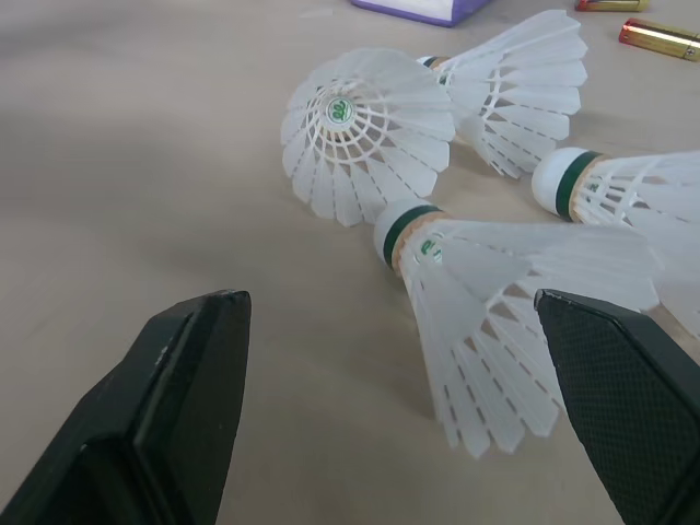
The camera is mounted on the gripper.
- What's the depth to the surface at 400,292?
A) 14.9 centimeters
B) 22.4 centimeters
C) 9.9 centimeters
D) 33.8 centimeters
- A
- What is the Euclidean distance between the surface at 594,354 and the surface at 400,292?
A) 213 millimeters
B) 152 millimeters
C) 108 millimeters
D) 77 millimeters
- D
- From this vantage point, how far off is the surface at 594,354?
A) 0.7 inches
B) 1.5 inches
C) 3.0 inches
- C
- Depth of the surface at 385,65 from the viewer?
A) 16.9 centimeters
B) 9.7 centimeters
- A
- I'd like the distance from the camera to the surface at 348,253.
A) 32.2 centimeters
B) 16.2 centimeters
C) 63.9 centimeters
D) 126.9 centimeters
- B
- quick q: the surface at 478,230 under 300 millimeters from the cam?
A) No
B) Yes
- B
